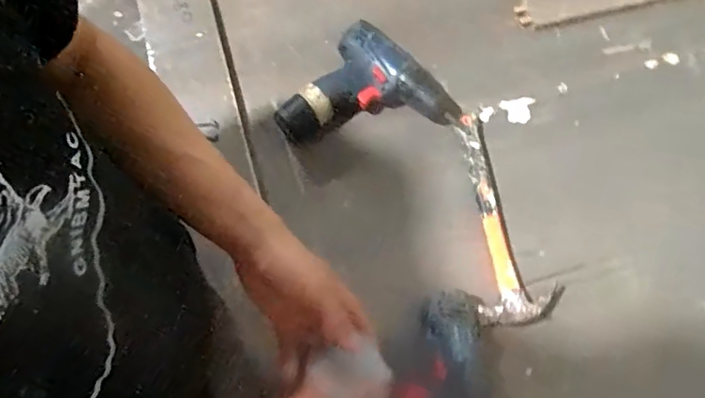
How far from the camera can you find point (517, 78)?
734 mm

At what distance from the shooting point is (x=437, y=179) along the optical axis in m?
0.672

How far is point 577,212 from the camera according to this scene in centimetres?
67.4

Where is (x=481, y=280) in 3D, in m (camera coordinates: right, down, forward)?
(0.148, 0.093, 0.624)

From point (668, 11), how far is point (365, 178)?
1.703ft

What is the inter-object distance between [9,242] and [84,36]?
0.217 metres

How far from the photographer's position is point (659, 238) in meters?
0.664

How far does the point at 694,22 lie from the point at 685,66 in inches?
3.16

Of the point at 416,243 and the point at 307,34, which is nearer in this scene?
the point at 416,243

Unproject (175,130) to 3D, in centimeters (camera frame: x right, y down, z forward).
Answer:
(-14.8, -5.8, 45.6)

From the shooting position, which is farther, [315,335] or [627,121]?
[627,121]

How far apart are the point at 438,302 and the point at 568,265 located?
0.594 feet

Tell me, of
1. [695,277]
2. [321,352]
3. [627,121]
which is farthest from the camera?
[627,121]

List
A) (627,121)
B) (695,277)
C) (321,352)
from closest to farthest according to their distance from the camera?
(321,352) < (695,277) < (627,121)

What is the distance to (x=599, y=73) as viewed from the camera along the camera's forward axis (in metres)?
0.756

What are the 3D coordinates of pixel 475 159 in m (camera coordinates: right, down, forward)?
(0.153, -0.049, 0.675)

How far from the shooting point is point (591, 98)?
0.739 m

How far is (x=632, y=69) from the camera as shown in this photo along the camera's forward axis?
2.497 feet

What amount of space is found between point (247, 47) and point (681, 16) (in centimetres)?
62.3

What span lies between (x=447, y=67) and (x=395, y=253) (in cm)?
27.6

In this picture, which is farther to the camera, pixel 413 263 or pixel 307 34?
pixel 307 34

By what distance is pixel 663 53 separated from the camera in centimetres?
76.7

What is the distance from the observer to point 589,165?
2.287 feet
